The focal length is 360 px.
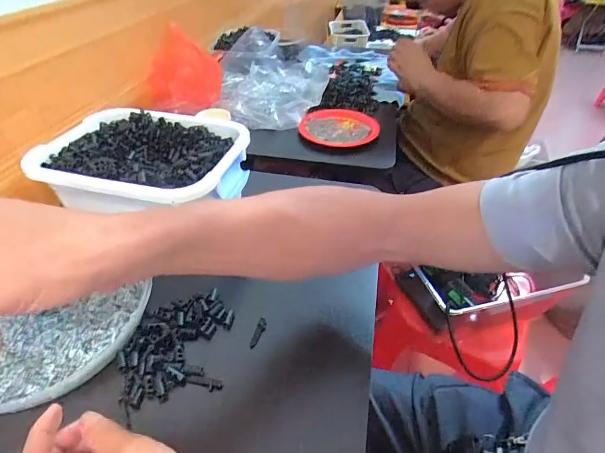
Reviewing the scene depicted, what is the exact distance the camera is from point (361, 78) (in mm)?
995

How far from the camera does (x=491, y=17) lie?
692 mm

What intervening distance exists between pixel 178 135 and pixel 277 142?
0.26 meters

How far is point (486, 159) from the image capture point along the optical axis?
0.83 metres

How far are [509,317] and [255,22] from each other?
1376 mm

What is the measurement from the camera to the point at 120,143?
0.49 metres

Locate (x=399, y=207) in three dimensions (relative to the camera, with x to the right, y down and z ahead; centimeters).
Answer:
(8.9, -1.8, 33.0)

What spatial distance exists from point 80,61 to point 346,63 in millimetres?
732

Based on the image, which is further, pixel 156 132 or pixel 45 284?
pixel 156 132

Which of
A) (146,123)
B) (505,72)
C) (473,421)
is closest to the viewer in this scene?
(473,421)

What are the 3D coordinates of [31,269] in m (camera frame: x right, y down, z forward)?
(-0.132, 0.021, 0.174)

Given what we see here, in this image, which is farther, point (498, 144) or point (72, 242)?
point (498, 144)

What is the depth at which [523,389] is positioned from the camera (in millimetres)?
484

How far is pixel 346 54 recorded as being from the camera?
1.14m

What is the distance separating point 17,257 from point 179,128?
0.40m

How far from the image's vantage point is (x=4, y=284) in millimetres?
169

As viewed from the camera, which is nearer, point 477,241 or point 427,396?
point 477,241

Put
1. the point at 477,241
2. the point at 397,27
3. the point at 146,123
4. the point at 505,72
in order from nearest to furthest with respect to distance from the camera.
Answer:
the point at 477,241 < the point at 146,123 < the point at 505,72 < the point at 397,27

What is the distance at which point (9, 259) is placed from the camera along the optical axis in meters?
0.17

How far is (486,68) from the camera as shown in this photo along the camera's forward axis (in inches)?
25.99

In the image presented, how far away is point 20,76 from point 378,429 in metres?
0.71

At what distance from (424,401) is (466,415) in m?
0.06

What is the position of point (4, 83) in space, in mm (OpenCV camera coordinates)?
(-383, -183, 458)
